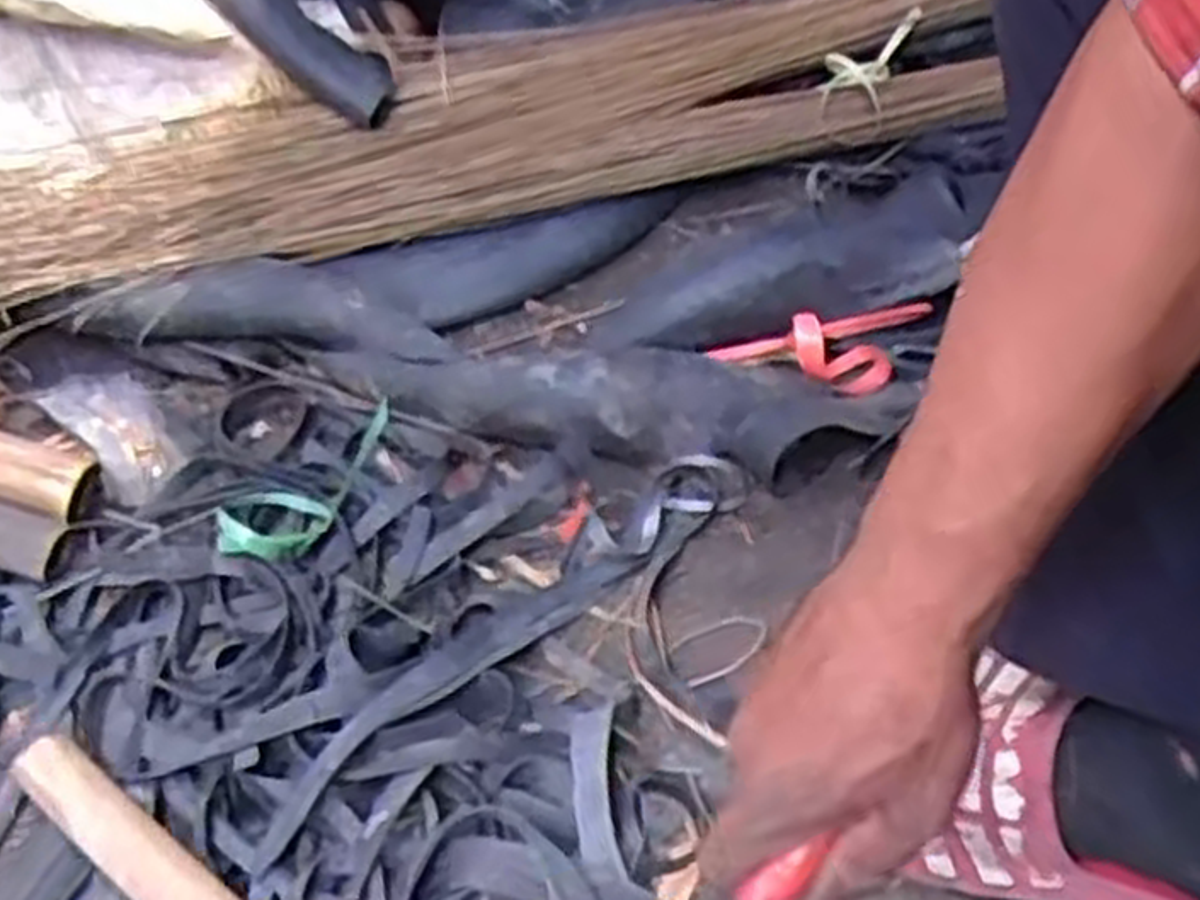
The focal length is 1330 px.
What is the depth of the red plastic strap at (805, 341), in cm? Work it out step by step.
Endpoints: (706, 354), (933, 306)
Real span ≈ 15.1 cm
Span in pixels = √((933 - 706)² + (354 - 306)²) = 232 px
Distance = focal length × real span / span in pixels = 1330 × 15.1 / 232 = 86.6 cm
